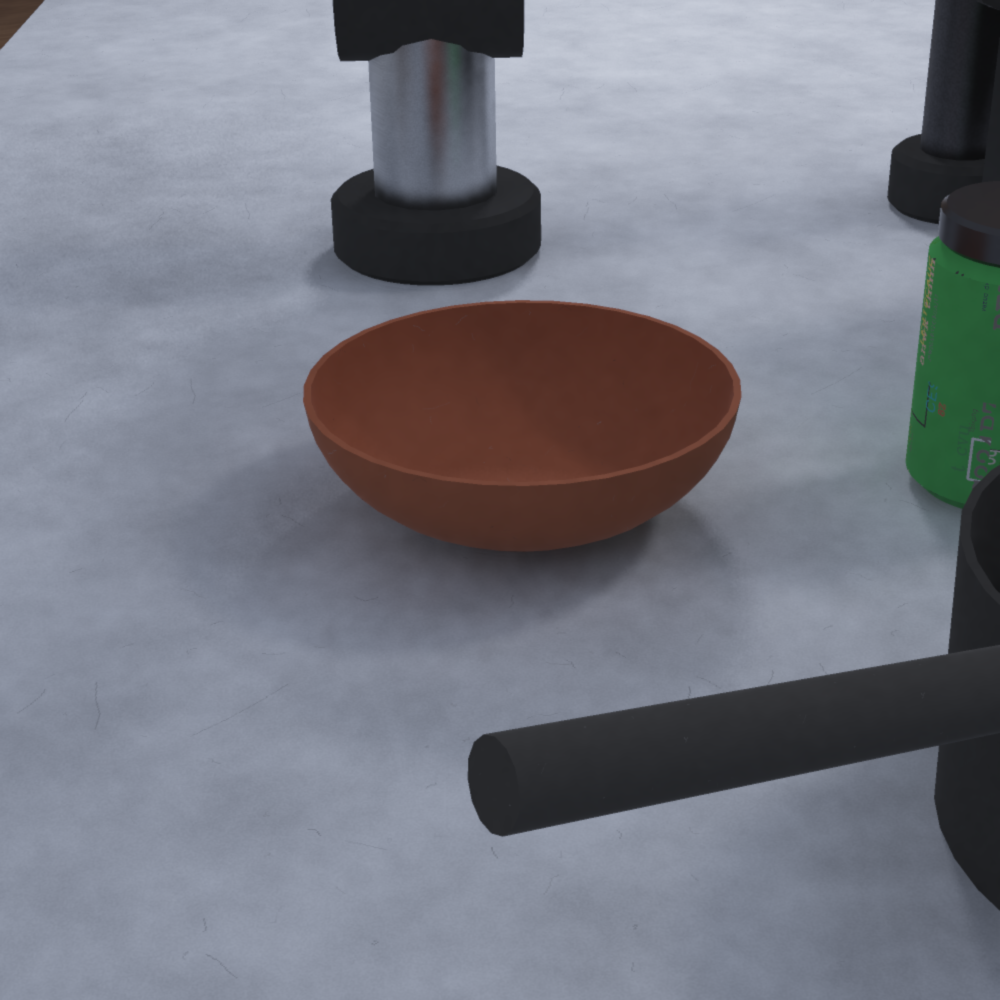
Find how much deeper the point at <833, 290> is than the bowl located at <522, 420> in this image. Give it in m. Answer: I'd say 0.154m.
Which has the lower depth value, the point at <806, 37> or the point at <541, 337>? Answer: The point at <541, 337>, by the look of it.
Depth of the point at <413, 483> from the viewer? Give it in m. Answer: Roughly 0.632m.
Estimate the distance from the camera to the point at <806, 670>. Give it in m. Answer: Close to 0.611m.
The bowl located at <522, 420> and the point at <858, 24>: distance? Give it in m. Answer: Just about 0.801m.
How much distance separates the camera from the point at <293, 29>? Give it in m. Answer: Looks like 1.438m.
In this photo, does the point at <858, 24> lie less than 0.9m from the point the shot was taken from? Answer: nope
